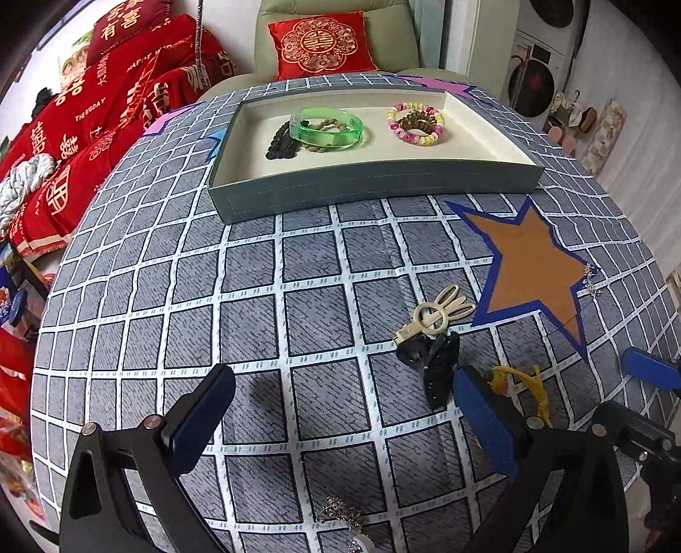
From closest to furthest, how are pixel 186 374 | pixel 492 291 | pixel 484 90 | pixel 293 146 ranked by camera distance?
pixel 186 374, pixel 492 291, pixel 293 146, pixel 484 90

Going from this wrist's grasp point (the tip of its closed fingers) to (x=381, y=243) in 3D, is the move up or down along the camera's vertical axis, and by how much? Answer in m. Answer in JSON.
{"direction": "up", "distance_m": 0.065}

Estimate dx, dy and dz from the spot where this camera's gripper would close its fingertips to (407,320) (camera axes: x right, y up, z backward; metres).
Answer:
(0.034, 0.019, -0.008)

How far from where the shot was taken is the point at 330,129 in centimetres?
24.6

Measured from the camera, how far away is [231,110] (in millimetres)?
320

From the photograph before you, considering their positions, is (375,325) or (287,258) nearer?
(375,325)

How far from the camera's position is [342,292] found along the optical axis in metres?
0.147

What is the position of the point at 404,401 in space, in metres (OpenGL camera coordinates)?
(0.029, -0.053, -0.116)

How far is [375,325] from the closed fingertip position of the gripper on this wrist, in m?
0.025

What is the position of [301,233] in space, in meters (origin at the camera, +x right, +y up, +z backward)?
(-0.028, 0.038, -0.169)

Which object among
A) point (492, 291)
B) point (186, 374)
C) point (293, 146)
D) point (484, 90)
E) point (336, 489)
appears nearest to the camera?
point (336, 489)

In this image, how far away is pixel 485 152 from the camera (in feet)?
0.774

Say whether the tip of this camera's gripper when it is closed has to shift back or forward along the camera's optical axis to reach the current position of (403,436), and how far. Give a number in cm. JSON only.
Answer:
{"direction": "back", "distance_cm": 2.3}

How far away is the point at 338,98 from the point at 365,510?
0.399 meters

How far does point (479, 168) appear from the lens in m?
0.170

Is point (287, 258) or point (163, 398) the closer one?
point (163, 398)

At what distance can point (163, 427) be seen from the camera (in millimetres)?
60

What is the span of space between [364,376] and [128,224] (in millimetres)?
255

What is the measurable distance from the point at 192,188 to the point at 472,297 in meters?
0.253

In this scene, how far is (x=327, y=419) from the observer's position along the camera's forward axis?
113 millimetres

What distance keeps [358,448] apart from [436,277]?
0.106 metres

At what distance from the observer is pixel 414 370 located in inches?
4.86

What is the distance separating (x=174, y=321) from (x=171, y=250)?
6.3 centimetres

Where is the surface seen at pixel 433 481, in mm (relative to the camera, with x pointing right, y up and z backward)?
(42, -89, -94)

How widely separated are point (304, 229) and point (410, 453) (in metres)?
0.147

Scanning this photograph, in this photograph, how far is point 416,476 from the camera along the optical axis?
9.6 centimetres
